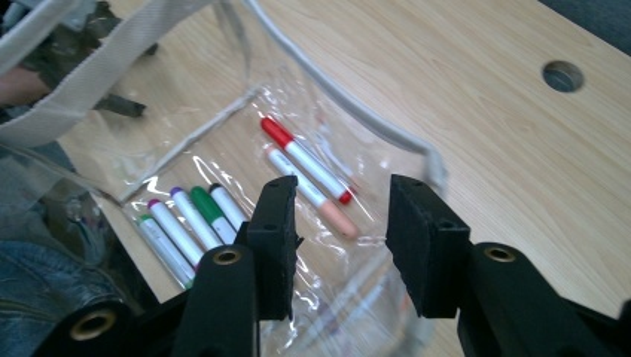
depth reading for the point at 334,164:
35.7 cm
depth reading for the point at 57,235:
36.7 cm
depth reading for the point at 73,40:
33.6 cm
